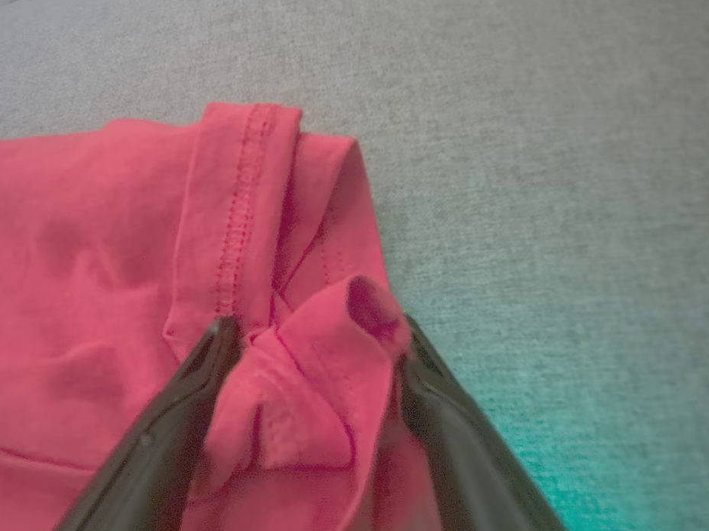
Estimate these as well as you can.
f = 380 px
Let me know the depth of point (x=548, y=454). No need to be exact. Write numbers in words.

Nine centimetres.

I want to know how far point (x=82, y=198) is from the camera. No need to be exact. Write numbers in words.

Ten centimetres.

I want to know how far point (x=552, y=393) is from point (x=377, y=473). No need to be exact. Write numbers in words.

Four centimetres.

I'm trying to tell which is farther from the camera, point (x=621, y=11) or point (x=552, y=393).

Point (x=621, y=11).

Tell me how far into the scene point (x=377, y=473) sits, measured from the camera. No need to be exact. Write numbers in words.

Eight centimetres.

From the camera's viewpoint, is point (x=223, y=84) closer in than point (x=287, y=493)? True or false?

False.

